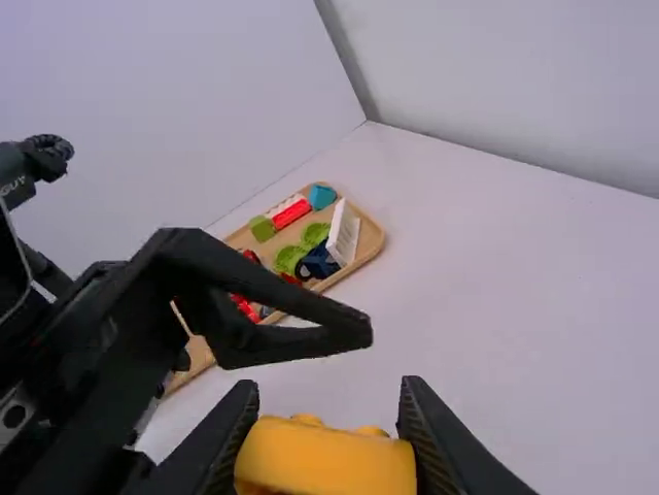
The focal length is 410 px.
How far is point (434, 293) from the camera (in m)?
0.393
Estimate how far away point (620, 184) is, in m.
0.408
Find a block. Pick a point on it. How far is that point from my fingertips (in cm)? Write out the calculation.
Where the fingertips would meet: pixel (333, 400), depth ≈ 9.5 cm
Block: pixel (321, 196), depth ≈ 61.9 cm
Forward = object depth − fingertip depth = 61.9 − 9.5 = 52.4 cm
Right of the fingertips ≈ -1.5 cm
Down from the fingertips ≈ -12.0 cm
Straight-line distance = √(forward² + right² + down²) = √(52.4² + (-1.5)² + (-12.0)²) = 53.8 cm
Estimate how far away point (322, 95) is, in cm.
78.6
